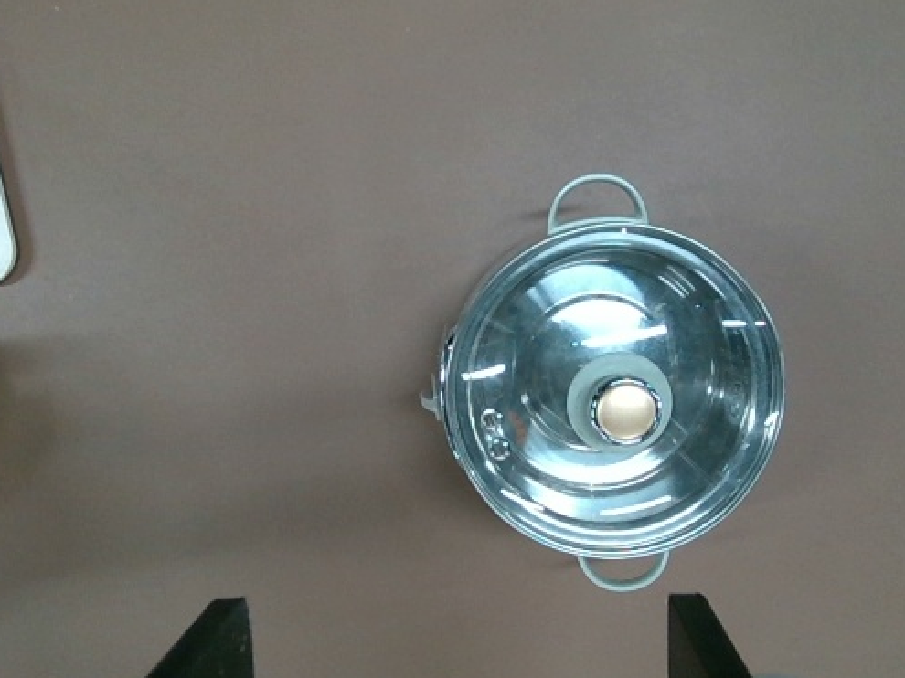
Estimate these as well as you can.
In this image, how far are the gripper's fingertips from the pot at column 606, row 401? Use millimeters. Around 294 mm to the pot at column 606, row 401.
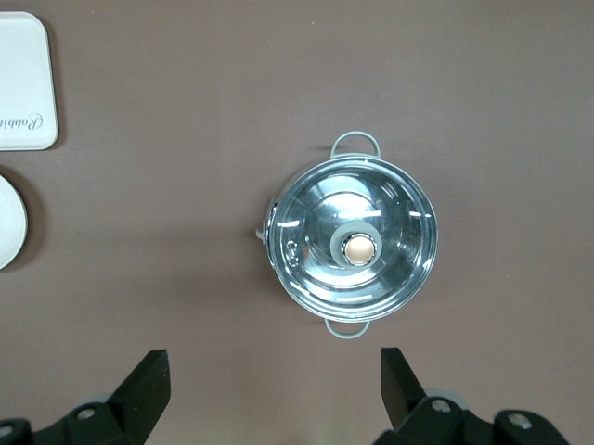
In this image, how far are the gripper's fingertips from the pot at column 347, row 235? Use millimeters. Around 315 mm to the pot at column 347, row 235.
